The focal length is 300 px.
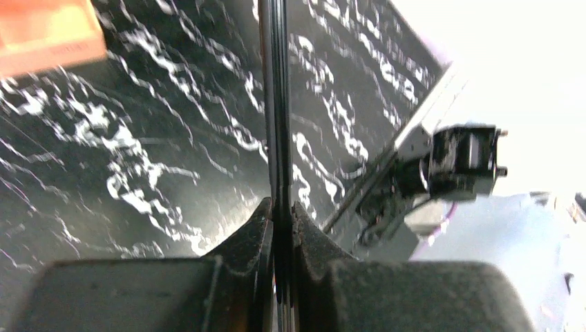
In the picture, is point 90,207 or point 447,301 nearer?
point 447,301

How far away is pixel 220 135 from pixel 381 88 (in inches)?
10.89

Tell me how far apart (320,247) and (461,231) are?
0.507 metres

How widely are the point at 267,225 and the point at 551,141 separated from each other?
0.348 metres

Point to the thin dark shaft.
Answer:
[276,104]

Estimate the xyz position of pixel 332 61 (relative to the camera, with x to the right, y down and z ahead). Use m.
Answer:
(0.067, -0.162, 0.450)

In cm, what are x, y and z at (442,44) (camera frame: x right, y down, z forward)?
(29.3, -23.5, 55.9)

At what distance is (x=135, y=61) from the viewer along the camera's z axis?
33.3 centimetres

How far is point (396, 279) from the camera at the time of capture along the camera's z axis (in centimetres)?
3.2

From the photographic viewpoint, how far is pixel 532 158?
0.307 meters

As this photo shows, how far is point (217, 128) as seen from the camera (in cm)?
35.8

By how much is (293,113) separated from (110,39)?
229 mm

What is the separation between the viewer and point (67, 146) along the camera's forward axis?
0.292 metres

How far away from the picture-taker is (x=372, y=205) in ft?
1.397

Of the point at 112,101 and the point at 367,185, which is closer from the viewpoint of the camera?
the point at 112,101

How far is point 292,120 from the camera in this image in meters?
0.403

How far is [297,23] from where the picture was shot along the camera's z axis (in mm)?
436

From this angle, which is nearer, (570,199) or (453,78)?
(453,78)
